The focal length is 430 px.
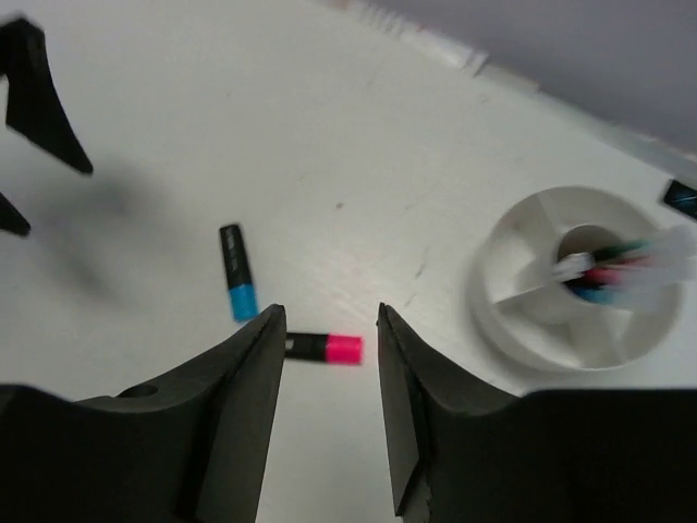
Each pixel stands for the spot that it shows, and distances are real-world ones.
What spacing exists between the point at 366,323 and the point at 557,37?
0.353 m

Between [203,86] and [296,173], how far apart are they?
0.583 feet

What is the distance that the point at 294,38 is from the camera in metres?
0.534

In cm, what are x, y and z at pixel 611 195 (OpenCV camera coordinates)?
(21.2, -5.8, 34.1)

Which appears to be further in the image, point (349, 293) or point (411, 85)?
point (411, 85)

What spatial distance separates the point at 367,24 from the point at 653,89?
327 millimetres

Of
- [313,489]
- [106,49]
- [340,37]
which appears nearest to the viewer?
[313,489]

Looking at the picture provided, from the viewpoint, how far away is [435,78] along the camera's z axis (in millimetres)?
497

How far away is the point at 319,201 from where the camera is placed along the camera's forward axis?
18.47 inches

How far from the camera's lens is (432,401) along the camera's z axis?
0.070 m

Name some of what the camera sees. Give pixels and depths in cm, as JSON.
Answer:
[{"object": "pink-capped marker", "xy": [326, 348], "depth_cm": 40.9}, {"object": "dish", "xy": [545, 328], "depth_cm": 38.8}]

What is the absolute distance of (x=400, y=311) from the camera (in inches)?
16.84

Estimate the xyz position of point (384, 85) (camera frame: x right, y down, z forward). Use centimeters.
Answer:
(4.3, -21.5, 50.1)

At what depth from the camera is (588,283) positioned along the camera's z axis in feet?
1.019

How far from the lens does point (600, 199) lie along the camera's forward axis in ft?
1.148

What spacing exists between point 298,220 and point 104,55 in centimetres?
36.7

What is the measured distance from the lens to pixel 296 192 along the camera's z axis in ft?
1.558
